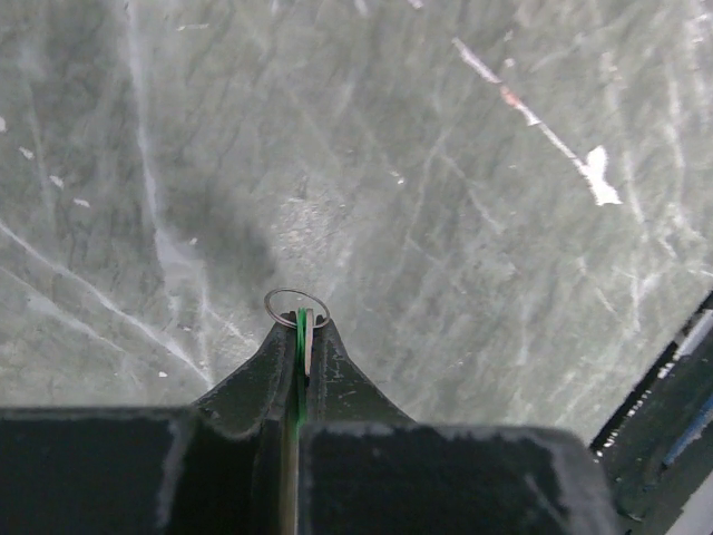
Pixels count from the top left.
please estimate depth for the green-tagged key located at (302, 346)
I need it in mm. 115 mm
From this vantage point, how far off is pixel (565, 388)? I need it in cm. 26.2 cm
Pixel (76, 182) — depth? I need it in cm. 14.0 cm
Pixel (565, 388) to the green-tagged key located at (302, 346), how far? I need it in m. 0.199 m
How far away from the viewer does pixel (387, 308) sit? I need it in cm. 19.9 cm
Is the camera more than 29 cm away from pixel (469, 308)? No
